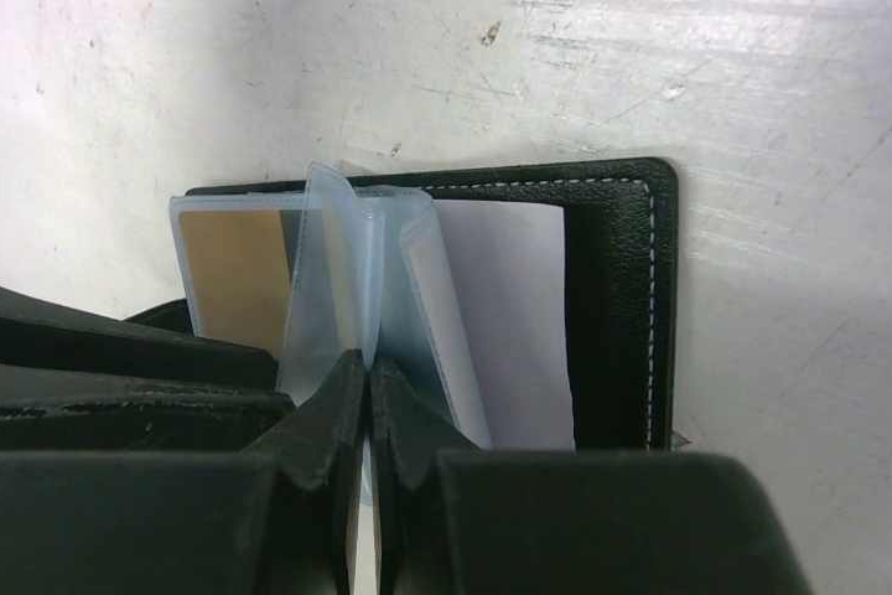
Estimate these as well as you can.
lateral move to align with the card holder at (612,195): right by 5 centimeters
